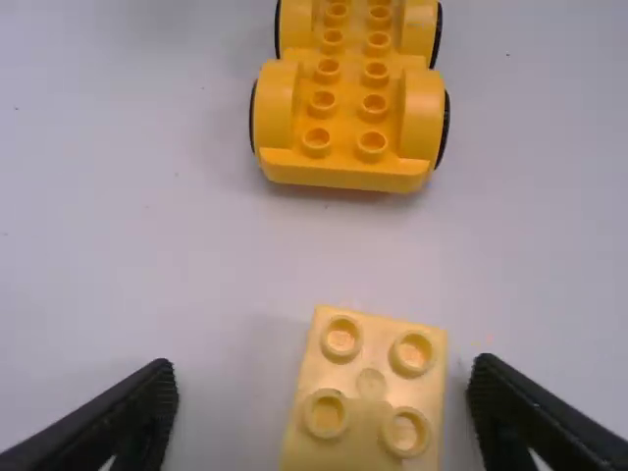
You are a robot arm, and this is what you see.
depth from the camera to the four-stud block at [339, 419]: 3 inches
